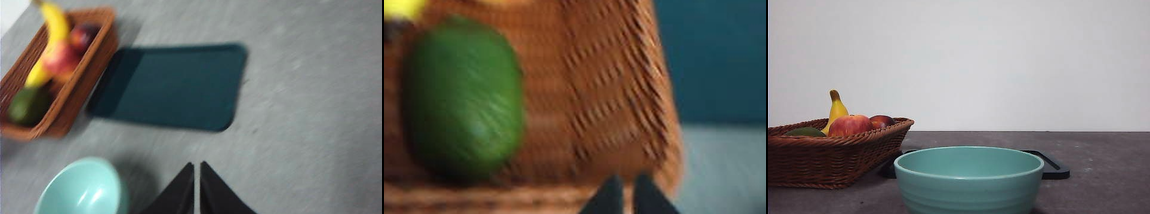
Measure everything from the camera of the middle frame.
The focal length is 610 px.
- How wide is the dark green avocado at pixel [464, 98], so I know how far to open the claw? Report lengths in cm. Round it. Answer in a sentence.
- Side to side, the width of the dark green avocado at pixel [464, 98] is about 6 centimetres.
- Pick the nearer of the dark green avocado at pixel [464, 98] and the brown wicker basket at pixel [619, 61]. Answer in a sentence.
- Depth-wise, of the dark green avocado at pixel [464, 98] and the brown wicker basket at pixel [619, 61], the nearer is the dark green avocado.
- Estimate the true distance between the brown wicker basket at pixel [619, 61] and the dark green avocado at pixel [464, 98]. Report lengths in cm. Round it. Answer in a sentence.
- From the brown wicker basket at pixel [619, 61] to the dark green avocado at pixel [464, 98] it is 10 centimetres.
